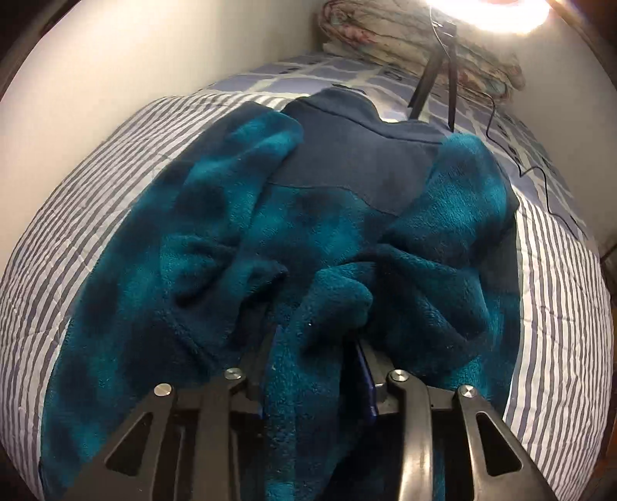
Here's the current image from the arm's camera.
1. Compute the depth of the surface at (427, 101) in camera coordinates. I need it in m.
0.394 m.
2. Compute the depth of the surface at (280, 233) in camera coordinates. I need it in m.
0.131 m.
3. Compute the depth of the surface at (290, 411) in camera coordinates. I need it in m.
0.074 m.
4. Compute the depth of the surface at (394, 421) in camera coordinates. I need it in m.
0.059 m.
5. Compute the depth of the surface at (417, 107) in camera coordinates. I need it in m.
0.299 m.
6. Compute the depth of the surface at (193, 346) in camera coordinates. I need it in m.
0.094 m.
